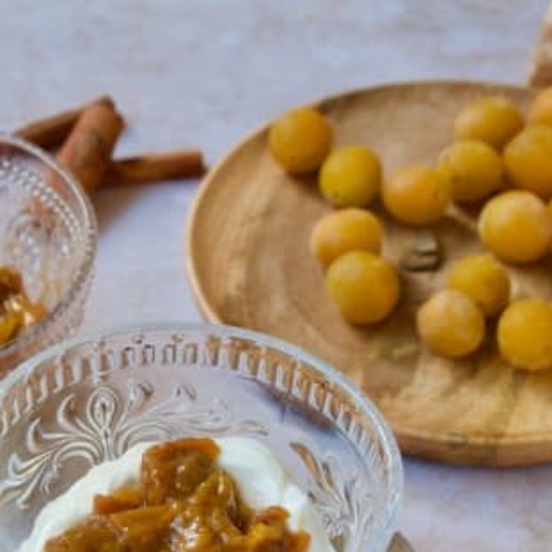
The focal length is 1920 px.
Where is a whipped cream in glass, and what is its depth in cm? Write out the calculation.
Position in the image: (251, 487)
Opposite edges: (48, 504), (322, 522)
Size in the image = √((322 - 48)² + (522 - 504)²) = 275 px
Physical size ≈ 7.4 cm
Depth = focal length × physical size / size in the image = 1920 × 7.4 / 275 = 51.7 cm
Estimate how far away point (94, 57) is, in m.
0.80
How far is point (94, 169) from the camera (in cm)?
70.3
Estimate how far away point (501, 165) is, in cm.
68.5
